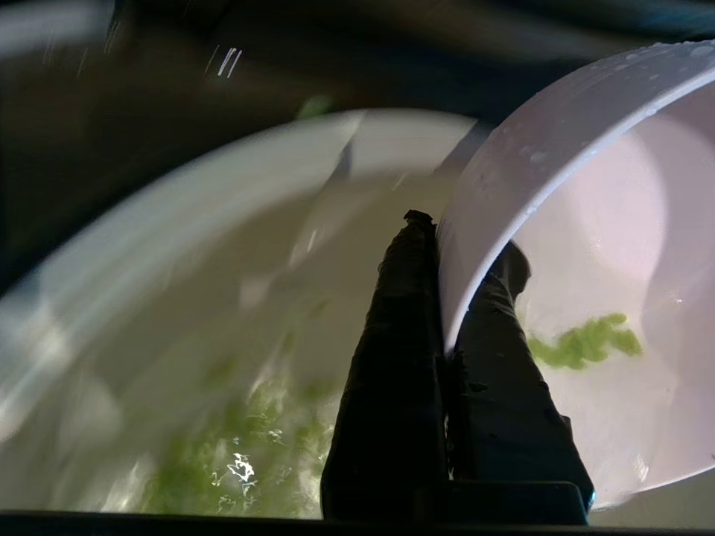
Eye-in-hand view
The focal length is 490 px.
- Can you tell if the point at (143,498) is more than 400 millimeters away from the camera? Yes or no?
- No
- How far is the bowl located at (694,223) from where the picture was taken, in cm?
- 14.5 centimeters
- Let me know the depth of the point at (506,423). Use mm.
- 73 millimeters
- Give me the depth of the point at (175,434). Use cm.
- 18.4 centimeters
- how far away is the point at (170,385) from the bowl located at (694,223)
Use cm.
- 18.5 centimeters
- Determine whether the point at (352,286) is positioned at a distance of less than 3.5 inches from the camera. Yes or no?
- No
